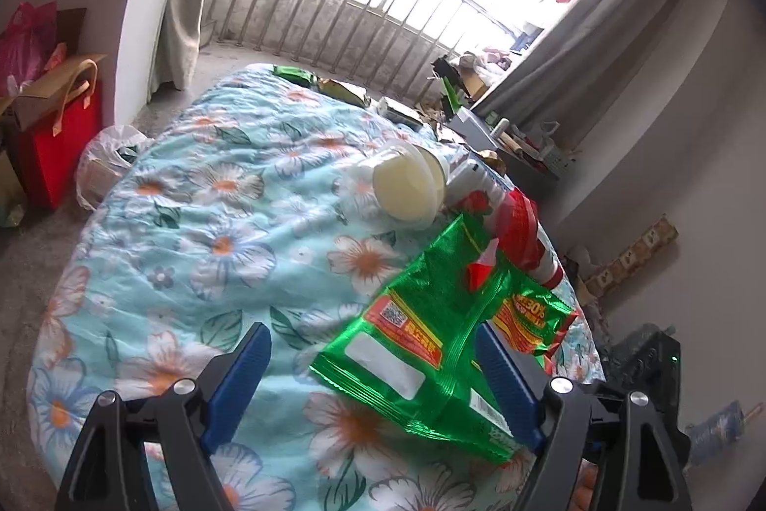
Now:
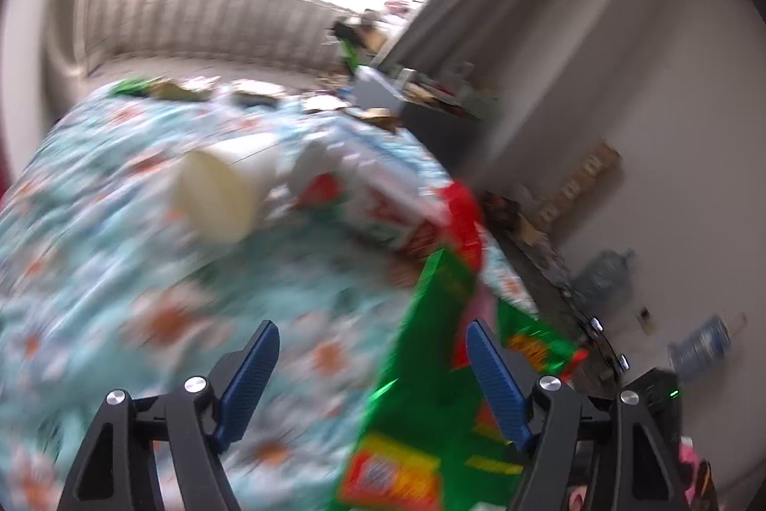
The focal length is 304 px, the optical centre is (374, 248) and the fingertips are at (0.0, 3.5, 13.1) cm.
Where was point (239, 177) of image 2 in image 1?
[442, 176]
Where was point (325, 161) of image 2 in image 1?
[483, 182]
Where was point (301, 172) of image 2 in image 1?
[461, 185]
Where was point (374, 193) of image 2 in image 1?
[512, 215]
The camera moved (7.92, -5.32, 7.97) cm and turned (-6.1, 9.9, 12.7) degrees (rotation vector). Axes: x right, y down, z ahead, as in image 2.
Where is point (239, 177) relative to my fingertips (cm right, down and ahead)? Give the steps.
Match in image 1: (442, 176)
Lens distortion: too large to triangulate
Depth: about 16.9 cm
Right of the camera: about -8.2 cm
Down from the camera: about -4.3 cm
Offset = (right, down, depth) - fingertips = (-8.2, -4.3, 16.9) - (0.0, 3.5, 13.1) = (-8.2, -7.8, 3.8) cm
Between the fingers? no
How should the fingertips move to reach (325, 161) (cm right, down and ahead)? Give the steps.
Match in image 1: (483, 182)
Lens distortion: too large to triangulate
Depth: about 23.5 cm
Right of the camera: about -4.0 cm
Down from the camera: about -6.9 cm
Offset = (right, down, depth) - fingertips = (-4.0, -6.9, 23.5) - (0.0, 3.5, 13.1) = (-4.0, -10.4, 10.4) cm
Between the fingers? no
